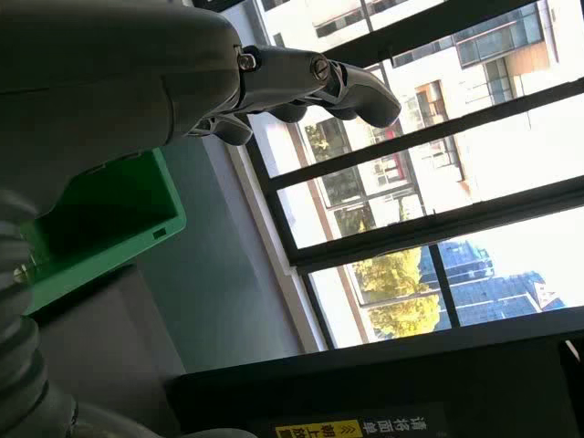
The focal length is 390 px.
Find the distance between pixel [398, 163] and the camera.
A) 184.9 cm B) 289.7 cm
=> B)
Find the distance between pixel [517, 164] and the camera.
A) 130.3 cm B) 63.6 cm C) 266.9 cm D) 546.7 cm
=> C)
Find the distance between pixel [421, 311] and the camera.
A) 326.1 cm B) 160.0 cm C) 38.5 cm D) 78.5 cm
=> A)
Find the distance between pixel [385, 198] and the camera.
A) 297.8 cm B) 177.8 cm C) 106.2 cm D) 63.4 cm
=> A)
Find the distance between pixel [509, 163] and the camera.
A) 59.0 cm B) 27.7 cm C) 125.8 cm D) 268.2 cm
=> D)
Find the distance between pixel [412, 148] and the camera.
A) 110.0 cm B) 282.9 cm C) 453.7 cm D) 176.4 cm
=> B)
